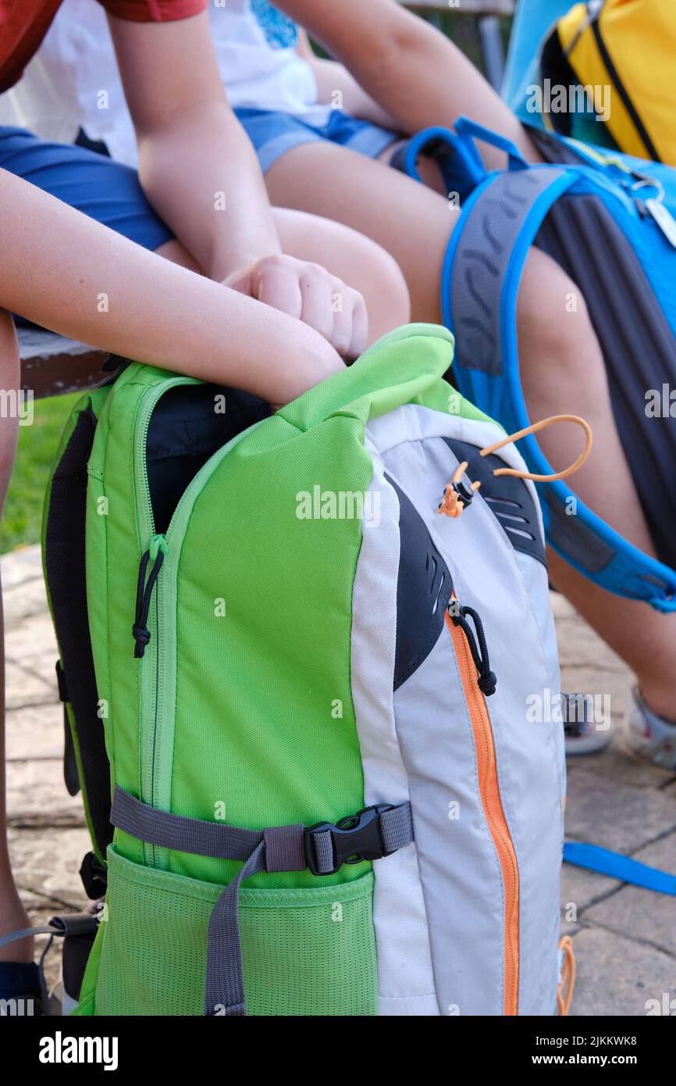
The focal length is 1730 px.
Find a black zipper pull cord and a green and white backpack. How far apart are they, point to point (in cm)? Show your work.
Black zipper pull cord: at (144, 601), depth ≈ 108.4 cm
Green and white backpack: at (311, 694), depth ≈ 109.2 cm
Offset in the image plane ≈ 11.9 cm
Depth offset = 109.2 - 108.4 = 0.8 cm
Straight-line distance = √(offset in the image plane² + depth offset²) = √(11.9² + 0.8²) = 11.9 cm
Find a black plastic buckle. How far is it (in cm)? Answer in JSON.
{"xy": [350, 838], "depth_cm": 108.5}
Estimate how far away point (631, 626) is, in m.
1.587
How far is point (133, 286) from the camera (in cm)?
113.5
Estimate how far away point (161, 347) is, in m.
1.136
